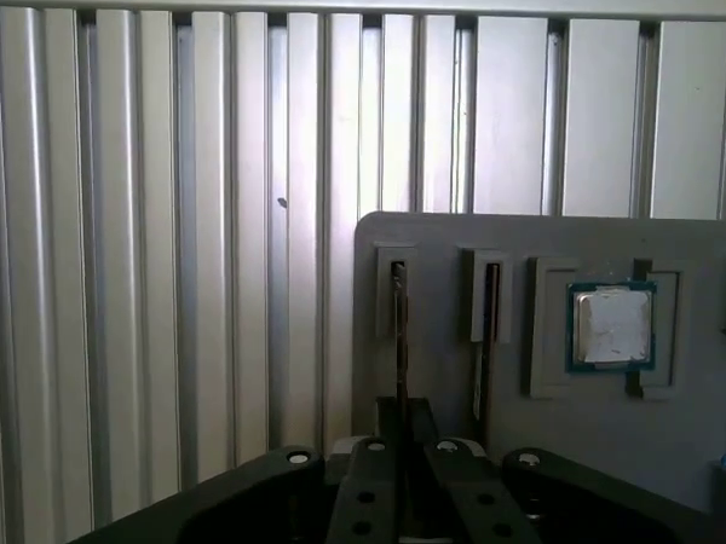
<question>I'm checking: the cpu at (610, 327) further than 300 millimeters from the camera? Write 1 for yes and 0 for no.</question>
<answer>0</answer>
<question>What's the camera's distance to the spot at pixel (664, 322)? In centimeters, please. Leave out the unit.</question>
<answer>19.2</answer>
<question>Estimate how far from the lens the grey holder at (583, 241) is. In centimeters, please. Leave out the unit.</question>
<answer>19.8</answer>
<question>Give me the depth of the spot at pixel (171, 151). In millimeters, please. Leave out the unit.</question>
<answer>203</answer>
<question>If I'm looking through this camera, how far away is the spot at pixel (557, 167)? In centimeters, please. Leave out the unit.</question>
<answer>20.6</answer>
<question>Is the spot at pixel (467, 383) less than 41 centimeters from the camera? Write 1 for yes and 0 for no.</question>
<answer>1</answer>
